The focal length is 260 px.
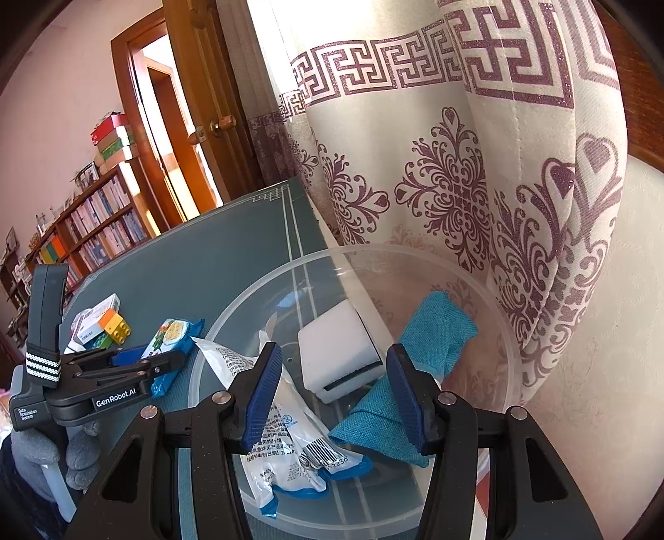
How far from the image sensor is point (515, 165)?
0.262 ft

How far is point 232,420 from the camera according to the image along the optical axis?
0.068 metres

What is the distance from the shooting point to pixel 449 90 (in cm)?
12.8

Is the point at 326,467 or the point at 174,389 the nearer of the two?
the point at 326,467

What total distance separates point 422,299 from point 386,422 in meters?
0.127

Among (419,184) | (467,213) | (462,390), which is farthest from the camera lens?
(419,184)

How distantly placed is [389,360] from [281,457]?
7.0cm

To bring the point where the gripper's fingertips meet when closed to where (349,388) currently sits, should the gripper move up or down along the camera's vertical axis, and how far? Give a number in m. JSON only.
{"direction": "down", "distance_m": 0.025}

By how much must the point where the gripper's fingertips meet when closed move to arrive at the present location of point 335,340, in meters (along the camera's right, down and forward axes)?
(0.000, -0.002, 0.017)

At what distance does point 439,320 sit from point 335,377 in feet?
0.227

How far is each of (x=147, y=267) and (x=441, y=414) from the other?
556 mm

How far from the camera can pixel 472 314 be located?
16.7 cm

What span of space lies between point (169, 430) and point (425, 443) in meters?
0.081

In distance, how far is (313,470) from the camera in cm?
9.8

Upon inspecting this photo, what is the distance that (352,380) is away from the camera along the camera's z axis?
136mm

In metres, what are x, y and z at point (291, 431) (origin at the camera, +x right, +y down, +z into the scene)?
(-0.021, 0.075, 0.111)

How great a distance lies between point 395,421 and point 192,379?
14.3 cm

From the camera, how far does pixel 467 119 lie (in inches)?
5.06

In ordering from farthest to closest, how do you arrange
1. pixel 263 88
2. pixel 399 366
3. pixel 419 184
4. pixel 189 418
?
pixel 263 88
pixel 419 184
pixel 399 366
pixel 189 418

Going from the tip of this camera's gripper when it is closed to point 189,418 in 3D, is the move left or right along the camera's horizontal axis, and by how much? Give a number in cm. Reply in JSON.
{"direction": "left", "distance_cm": 5.0}

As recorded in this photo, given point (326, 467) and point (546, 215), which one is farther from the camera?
point (326, 467)

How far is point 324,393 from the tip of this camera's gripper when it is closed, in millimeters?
30

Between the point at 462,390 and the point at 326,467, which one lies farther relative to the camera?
the point at 462,390

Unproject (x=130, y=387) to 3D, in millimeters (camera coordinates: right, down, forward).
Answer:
(-134, 70, 119)

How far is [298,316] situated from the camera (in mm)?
232

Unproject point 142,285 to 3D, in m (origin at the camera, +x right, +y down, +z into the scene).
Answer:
(-0.353, 0.006, 0.378)

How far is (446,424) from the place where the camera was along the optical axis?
0.212 feet
